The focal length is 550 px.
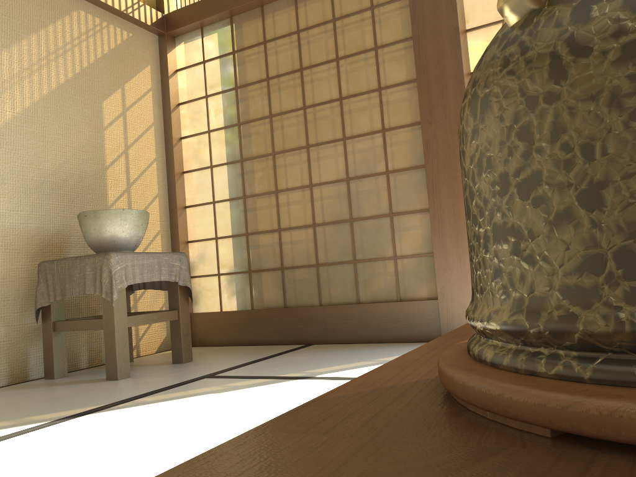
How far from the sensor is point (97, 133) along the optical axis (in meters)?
3.39

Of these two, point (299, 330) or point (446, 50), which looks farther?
point (299, 330)

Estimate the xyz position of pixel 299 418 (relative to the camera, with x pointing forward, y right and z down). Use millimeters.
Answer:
(201, -7, 66)

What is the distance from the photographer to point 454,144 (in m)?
2.95

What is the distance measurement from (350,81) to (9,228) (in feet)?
6.77

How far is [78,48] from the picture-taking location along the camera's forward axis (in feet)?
10.9

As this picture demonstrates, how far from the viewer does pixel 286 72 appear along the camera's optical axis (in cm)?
355

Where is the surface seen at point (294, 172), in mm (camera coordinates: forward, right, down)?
(3517, -153, -418)

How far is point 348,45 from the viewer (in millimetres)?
3362

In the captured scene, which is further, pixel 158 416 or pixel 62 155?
pixel 62 155

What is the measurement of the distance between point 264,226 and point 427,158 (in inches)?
46.3

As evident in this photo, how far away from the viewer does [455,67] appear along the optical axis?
2.96 m

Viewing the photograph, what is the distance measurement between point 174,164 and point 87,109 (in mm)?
707

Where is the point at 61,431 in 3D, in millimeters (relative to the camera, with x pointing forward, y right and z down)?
(1631, -759, 573)

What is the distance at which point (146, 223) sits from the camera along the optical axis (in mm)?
2923

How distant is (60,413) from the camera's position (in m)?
1.90

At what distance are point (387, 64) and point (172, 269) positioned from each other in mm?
1703

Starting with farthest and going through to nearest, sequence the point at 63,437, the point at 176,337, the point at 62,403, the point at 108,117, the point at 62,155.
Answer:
the point at 108,117
the point at 62,155
the point at 176,337
the point at 62,403
the point at 63,437

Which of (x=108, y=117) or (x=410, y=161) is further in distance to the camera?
(x=108, y=117)

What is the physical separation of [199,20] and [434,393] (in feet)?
13.1

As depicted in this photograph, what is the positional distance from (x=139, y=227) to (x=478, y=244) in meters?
2.82

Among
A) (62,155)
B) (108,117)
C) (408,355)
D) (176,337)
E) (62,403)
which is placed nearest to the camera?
(408,355)

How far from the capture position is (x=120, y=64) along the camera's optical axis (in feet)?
11.9
